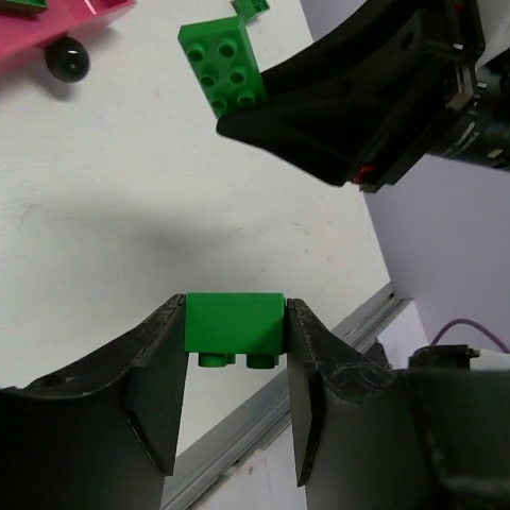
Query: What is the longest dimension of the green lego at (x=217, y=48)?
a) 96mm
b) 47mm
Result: b
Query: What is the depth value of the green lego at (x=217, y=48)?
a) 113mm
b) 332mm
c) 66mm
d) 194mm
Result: d
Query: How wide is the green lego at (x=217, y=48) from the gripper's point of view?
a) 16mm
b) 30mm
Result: b
